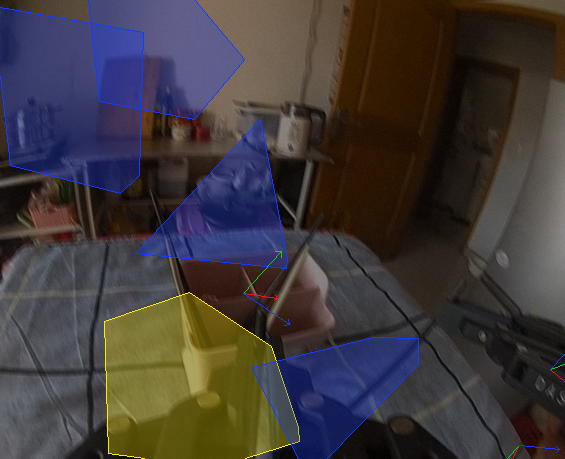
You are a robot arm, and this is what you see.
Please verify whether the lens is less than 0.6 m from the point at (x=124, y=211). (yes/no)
no
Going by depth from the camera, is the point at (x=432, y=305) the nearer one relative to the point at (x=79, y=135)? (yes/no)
no
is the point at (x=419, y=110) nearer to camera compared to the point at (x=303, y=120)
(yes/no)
no
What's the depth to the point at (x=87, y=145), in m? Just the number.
1.09
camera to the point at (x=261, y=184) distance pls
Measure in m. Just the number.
1.64
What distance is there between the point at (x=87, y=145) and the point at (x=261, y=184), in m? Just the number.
0.96
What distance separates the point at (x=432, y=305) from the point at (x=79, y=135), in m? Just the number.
2.38
